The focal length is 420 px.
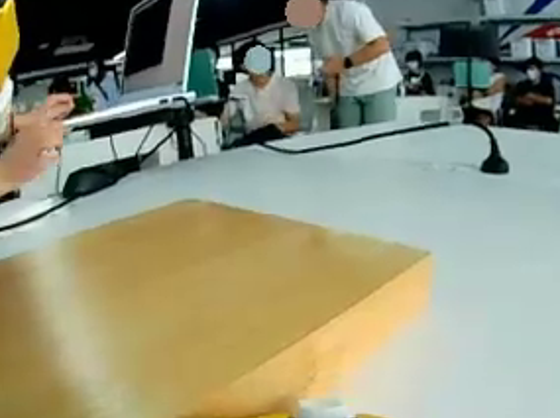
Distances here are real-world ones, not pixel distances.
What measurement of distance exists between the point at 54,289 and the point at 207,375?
4.70 inches

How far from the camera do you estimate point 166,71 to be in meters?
0.721

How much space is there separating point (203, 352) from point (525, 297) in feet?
0.536

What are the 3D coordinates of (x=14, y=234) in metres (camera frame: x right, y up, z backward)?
(-0.307, -0.025, -0.408)

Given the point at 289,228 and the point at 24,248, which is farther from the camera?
the point at 24,248

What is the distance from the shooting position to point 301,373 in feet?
0.431

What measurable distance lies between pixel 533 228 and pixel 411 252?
0.156 metres

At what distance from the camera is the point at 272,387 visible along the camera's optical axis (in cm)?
12.3

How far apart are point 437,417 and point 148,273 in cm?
14.7

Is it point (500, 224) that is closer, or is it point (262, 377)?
point (262, 377)

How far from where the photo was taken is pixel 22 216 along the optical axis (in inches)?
18.74

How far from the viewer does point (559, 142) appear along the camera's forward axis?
2.326 ft

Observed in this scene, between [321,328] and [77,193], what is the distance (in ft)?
1.686

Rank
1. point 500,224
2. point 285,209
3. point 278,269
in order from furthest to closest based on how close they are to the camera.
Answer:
1. point 285,209
2. point 500,224
3. point 278,269

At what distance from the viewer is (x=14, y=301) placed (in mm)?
176

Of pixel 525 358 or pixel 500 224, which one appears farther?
pixel 500 224

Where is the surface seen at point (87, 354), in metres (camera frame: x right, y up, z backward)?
(-0.070, -0.050, -0.131)

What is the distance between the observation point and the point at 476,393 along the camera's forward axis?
0.420ft

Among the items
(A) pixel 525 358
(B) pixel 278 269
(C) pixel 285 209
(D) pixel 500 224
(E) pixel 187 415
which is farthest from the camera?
(C) pixel 285 209

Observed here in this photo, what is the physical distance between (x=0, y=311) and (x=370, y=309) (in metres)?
0.175

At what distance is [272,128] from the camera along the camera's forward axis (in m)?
2.454

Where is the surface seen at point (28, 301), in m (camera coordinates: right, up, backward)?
(-0.127, -0.043, -0.177)

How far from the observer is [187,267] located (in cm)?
20.1
